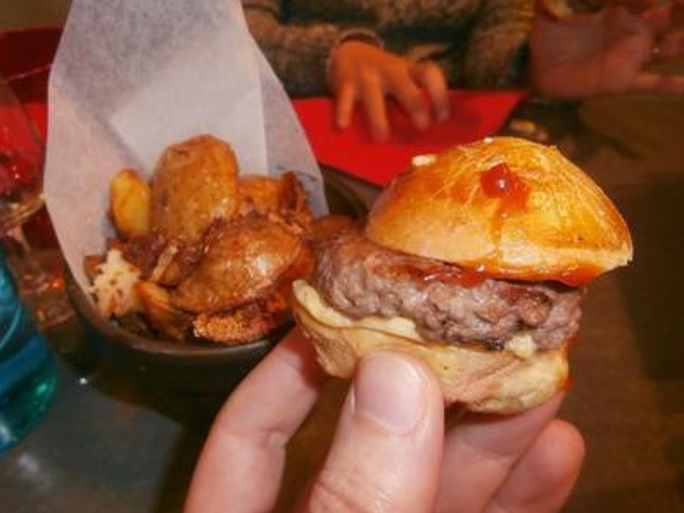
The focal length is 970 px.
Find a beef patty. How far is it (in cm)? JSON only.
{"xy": [443, 296], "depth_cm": 19.0}
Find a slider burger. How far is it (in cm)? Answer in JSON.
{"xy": [470, 273], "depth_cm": 19.2}
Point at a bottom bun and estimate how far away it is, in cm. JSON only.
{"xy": [446, 361], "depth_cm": 19.9}
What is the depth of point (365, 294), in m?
0.20
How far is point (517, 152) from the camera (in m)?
0.20
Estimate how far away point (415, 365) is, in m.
0.19
